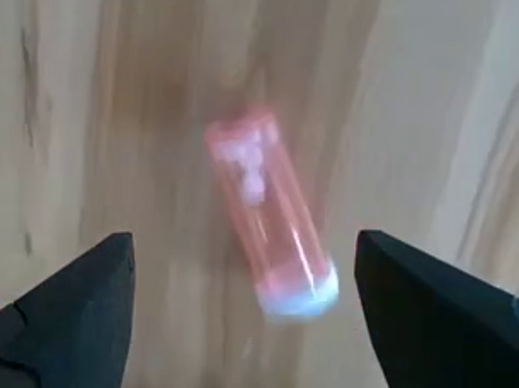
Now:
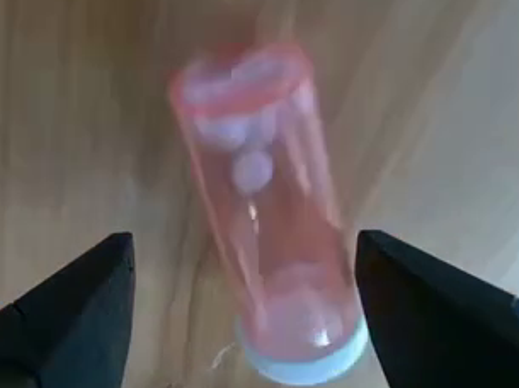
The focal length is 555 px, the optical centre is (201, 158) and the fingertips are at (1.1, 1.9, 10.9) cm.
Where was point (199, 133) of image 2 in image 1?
[219, 161]
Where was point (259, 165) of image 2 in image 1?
[256, 184]
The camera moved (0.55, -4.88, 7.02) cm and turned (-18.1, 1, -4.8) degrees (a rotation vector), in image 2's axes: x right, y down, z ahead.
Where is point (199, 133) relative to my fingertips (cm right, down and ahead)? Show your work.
In image 1: (219, 161)
Lens distortion: small
Without the rotation = (219, 161) rotated by (18.1, -1, 4.8) degrees = (217, -19)
Disparity in y = -19 - 133 = -152 px
Pixels from centre = -19 - 158 = -177 px
Depth = (focal length · move down - pixels from centre · move ahead) / disparity = (555 · (-4.88) - (-177) · 7.02) / (-152) = (-2708.4 - (-1242.54)) / (-152) = -1465.86 / (-152) = 9.6 cm
Right of the camera = (x - centre x) · depth / focal length = (199 - 201) · 9.6 / 555 = 0.0 cm
Down from the camera = (y - centre y) · depth / focal length = (133 - 158) · 9.6 / 555 = -0.4 cm
From the fingertips = (right, down, depth) - fingertips = (0.0, -0.4, 9.6) - (1.1, 1.9, 10.9) = (-1.1, -2.3, -1.3) cm
Would closing now pinch that exact spot? no
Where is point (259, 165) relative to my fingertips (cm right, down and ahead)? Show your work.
In image 1: (256, 184)
Lens distortion: small
Without the rotation = (256, 184) rotated by (18.1, -1, 4.8) degrees = (253, 10)
Disparity in y = 10 - 165 = -155 px
Pixels from centre = 10 - 158 = -148 px
Depth = (focal length · move down - pixels from centre · move ahead) / disparity = (555 · (-4.88) - (-148) · 7.02) / (-155) = (-2708.4 - (-1038.96)) / (-155) = -1669.44 / (-155) = 10.8 cm
Right of the camera = (x - centre x) · depth / focal length = (259 - 201) · 10.8 / 555 = 1.1 cm
Down from the camera = (y - centre y) · depth / focal length = (165 - 158) · 10.8 / 555 = 0.1 cm
From the fingertips = (right, down, depth) - fingertips = (1.1, 0.1, 10.8) - (1.1, 1.9, 10.9) = (0.0, -1.8, -0.1) cm
Would closing now pinch that exact spot? maybe
